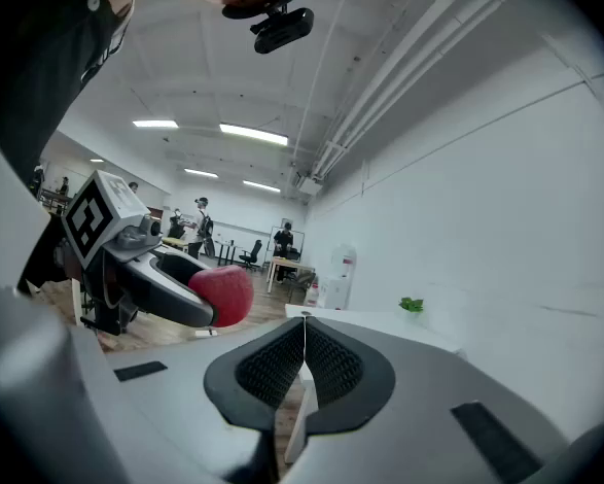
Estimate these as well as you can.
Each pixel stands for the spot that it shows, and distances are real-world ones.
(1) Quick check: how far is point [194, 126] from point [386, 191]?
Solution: roughly 4.457m
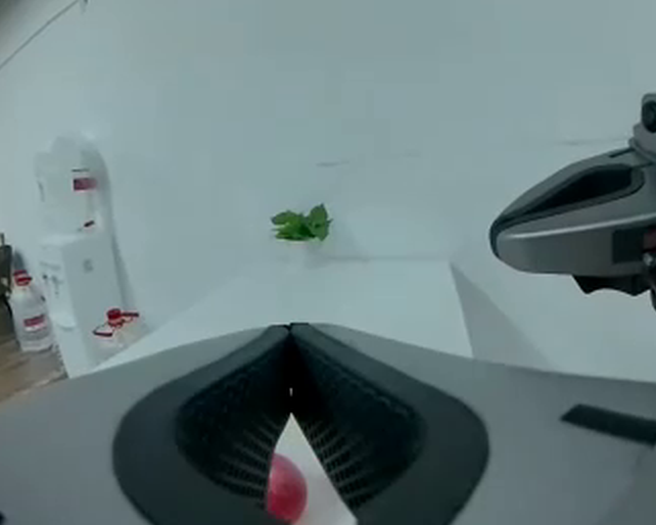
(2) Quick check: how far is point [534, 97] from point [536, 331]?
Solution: roughly 0.697m
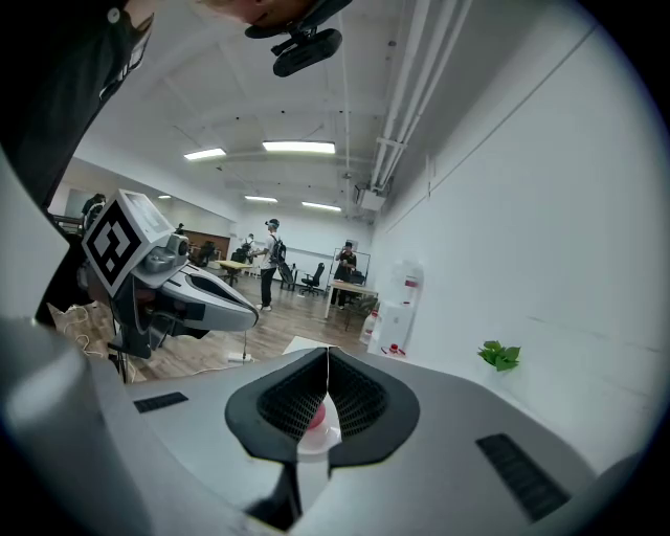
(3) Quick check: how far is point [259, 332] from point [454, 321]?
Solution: roughly 2.197m
